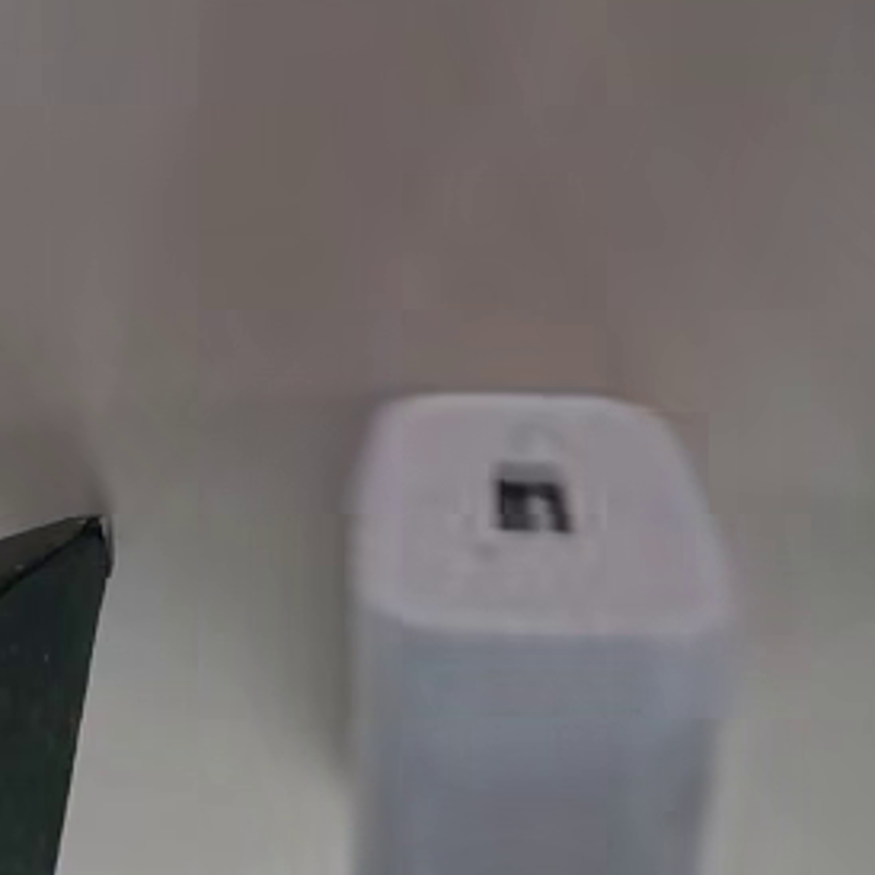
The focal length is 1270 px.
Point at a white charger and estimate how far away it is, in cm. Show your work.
Position in the image: (534, 752)
Opposite edges: (356, 798), (707, 798)
Span in pixels = 707 − 356 = 351 px
Real span ≈ 2.3 cm
Distance = focal length × real span ÷ span in pixels = 1270 × 2.3 ÷ 351 = 8.3 cm
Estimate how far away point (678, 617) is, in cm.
7.9
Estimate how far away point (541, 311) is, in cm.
9.9
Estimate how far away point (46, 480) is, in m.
0.10
